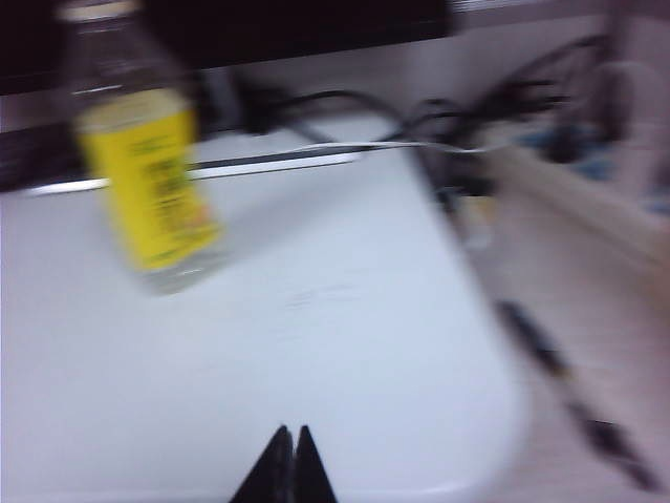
### Of pixel (625, 470) and pixel (241, 459), which lies nearer to the camera?
Pixel (241, 459)

### Distance of pixel (566, 243) from the lens?
38.9 centimetres

### Checking: how far is pixel (625, 470) from pixel (381, 396)?
12.9 centimetres

### How far from the camera would you say pixel (636, 268) is?
35.2 centimetres

### Range to pixel (370, 364)?
22.9 centimetres

